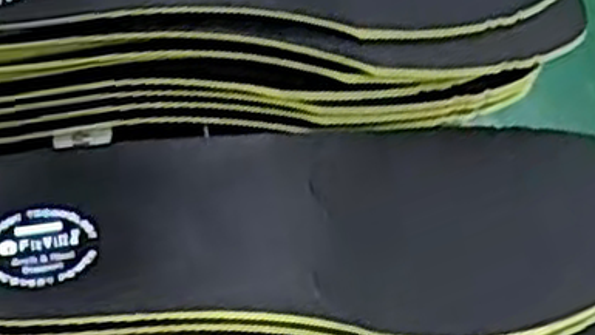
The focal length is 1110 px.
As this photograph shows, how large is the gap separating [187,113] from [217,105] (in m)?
0.01

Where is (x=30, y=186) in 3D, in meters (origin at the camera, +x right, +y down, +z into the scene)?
(-0.102, 0.007, 0.419)

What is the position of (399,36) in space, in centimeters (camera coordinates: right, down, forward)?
(4.2, -5.5, 46.9)

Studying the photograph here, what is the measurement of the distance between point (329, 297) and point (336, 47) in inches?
4.36

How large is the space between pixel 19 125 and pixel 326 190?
0.14m

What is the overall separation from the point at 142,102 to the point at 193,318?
0.386ft

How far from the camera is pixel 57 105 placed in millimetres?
462

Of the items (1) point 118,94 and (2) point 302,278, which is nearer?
(2) point 302,278

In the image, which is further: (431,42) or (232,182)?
(431,42)

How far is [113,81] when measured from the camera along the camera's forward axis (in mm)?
451

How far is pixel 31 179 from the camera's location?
0.42 m

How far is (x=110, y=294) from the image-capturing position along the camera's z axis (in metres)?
0.39

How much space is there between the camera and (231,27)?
439mm

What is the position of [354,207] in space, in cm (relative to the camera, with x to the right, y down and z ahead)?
(2.1, 1.5, 42.6)

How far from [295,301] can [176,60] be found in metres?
0.12

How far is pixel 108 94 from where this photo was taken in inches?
18.12

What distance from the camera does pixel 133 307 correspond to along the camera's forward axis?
1.261 ft

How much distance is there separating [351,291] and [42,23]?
15.4 centimetres

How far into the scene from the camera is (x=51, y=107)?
18.20 inches

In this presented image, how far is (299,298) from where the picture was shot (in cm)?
39.7

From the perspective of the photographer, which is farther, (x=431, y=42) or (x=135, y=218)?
(x=431, y=42)
